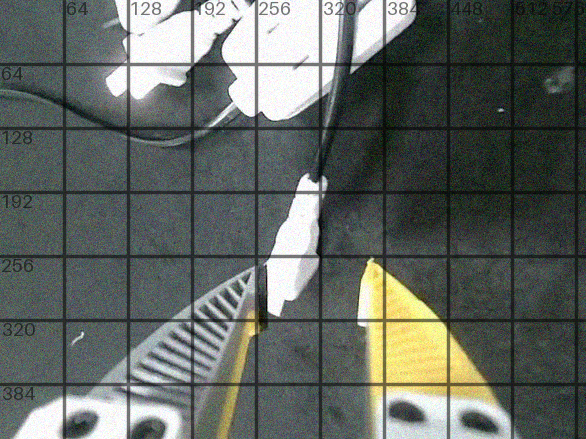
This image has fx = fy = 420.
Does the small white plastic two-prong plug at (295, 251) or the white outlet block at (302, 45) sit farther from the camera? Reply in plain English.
The small white plastic two-prong plug sits farther back.
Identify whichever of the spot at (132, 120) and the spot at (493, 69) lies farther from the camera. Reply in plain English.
The spot at (132, 120) is deeper.
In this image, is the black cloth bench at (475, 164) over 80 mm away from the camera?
yes
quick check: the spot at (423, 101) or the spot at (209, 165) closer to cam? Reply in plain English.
It's the spot at (423, 101).
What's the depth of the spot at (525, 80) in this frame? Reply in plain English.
Around 117 mm.
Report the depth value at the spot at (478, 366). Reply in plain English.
144 mm from the camera.
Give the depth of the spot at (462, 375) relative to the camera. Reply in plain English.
Roughly 87 mm.
